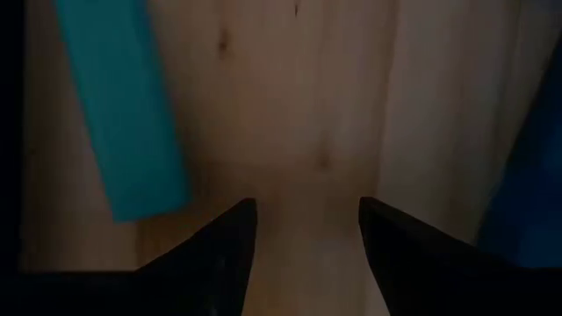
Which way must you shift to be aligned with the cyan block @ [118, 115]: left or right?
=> My answer: left.
